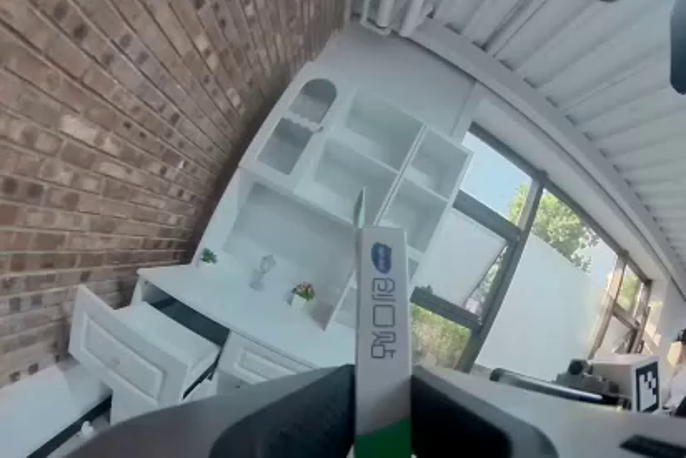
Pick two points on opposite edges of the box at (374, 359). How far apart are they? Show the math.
Real size ≈ 2.2 cm
Opposite edges: (355, 359), (410, 359)
Size in the image = 410 - 355 = 55 px
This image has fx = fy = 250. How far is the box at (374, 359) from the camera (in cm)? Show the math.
Depth = focal length · real size / size in the image = 250 · 2.2 / 55 = 10.0 cm
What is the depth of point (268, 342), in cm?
74.1
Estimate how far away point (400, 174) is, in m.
1.183
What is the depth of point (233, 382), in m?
0.720
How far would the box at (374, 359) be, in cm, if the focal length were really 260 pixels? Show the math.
Depth = focal length · real size / size in the image = 260 · 2.2 / 55 = 10.4 cm
